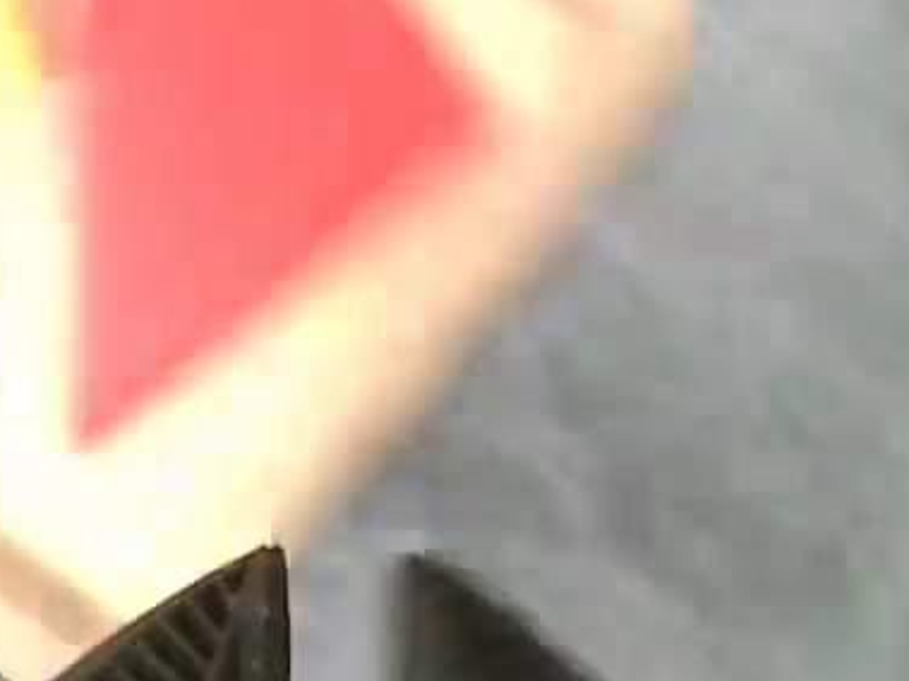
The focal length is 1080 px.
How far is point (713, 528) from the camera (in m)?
0.151
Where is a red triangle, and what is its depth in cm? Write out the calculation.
Location: (231, 106)
Opposite edges: (78, 140), (473, 137)
Apparent span = sqrt((473 - 78)**2 + (140 - 137)**2) = 395 px
Real span ~ 5.0 cm
Depth = focal length * real span / apparent span = 1080 * 5.0 / 395 = 13.7 cm
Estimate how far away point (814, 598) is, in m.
0.154
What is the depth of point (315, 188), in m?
0.139
